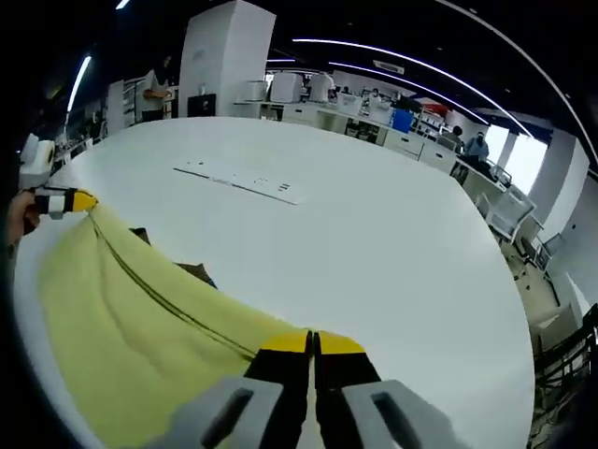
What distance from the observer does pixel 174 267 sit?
0.139m

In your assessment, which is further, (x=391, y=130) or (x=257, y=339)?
(x=391, y=130)

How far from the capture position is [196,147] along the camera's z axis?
0.418 m

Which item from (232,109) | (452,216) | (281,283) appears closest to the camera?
(281,283)

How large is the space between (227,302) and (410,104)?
18.478 ft

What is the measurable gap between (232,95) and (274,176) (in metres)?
2.674

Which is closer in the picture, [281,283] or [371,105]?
[281,283]

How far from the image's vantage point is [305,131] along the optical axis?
63.9 centimetres

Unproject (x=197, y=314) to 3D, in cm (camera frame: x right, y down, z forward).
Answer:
(-8.5, 5.8, 12.5)

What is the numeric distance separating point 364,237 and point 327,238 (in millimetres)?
49

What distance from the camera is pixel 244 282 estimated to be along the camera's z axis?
0.543 feet

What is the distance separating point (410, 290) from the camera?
0.183 meters

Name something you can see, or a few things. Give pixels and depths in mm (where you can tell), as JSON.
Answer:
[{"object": "flat white strip", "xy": [248, 180], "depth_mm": 304}, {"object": "pale yellow cloth garment", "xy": [140, 327]}]

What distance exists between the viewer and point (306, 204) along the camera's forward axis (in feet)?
0.895

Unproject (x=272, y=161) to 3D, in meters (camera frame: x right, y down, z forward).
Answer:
(-0.075, -0.158, 0.377)

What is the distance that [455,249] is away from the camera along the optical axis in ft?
0.832

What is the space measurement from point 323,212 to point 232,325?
0.185 meters

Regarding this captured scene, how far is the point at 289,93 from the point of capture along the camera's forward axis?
1.786 meters
